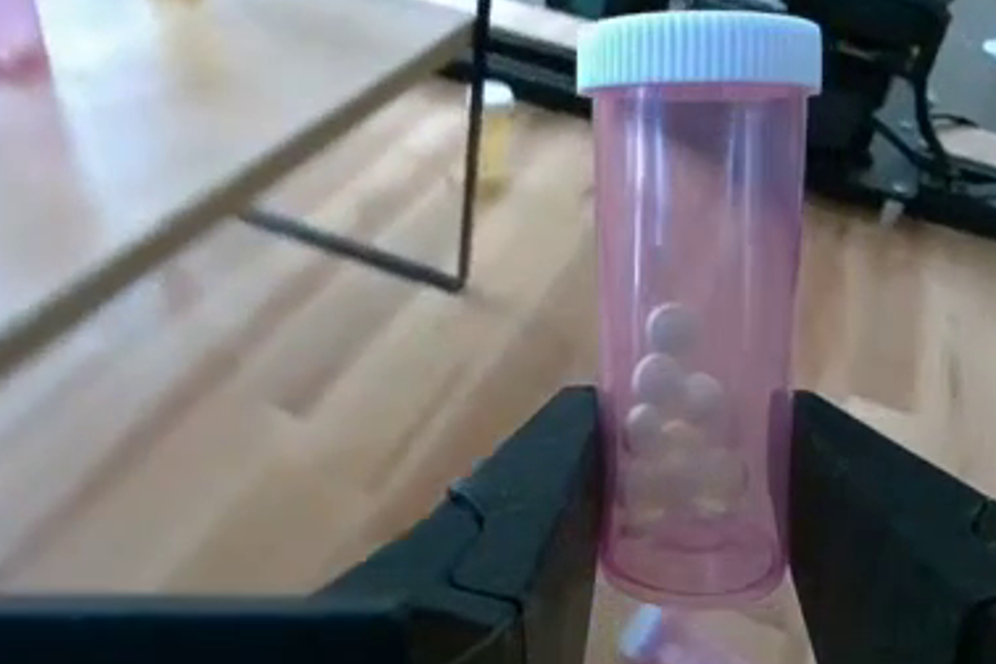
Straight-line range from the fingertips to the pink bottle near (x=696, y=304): 2.5 cm.
